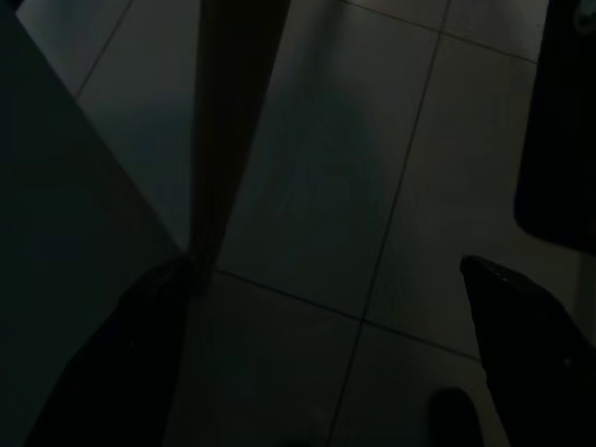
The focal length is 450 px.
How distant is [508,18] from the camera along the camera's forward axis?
35.61 inches

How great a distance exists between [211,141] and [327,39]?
0.625 metres

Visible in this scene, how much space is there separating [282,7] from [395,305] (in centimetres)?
56.7

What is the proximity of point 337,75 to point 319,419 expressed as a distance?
0.593 m

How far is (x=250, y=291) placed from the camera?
0.711 metres

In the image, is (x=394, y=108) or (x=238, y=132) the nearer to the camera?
(x=238, y=132)

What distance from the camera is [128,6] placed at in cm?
85.8

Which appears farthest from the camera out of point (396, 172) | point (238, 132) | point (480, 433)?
point (396, 172)

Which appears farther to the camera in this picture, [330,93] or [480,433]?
[330,93]

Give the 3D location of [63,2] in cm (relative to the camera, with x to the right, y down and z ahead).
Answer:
(-44.5, -42.0, 85.2)

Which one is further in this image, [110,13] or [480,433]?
[110,13]

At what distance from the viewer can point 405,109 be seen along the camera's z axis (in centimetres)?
83.5

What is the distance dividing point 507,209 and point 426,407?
36.8 cm

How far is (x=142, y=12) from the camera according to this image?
0.856 m

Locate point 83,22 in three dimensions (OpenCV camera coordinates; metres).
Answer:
(-0.402, -0.378, 0.843)

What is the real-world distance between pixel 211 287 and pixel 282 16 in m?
0.525

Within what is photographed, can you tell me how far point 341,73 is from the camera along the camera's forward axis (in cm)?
84.7

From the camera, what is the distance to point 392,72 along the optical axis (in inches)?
33.65

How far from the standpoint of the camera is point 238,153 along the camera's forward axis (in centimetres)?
34.7

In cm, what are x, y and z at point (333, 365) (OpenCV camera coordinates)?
(5.4, 21.4, 68.5)

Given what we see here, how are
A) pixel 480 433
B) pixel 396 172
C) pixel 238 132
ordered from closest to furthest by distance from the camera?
pixel 238 132 < pixel 480 433 < pixel 396 172

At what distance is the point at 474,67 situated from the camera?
86.9 cm

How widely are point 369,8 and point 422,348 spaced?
65.1 cm
